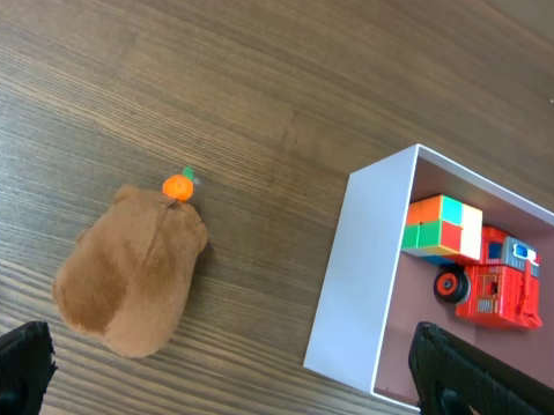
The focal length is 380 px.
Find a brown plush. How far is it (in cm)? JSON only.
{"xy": [123, 281], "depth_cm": 21.8}
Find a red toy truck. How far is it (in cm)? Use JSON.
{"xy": [490, 286], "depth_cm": 33.8}
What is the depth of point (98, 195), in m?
0.301
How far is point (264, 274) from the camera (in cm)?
33.1
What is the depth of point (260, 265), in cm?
33.2
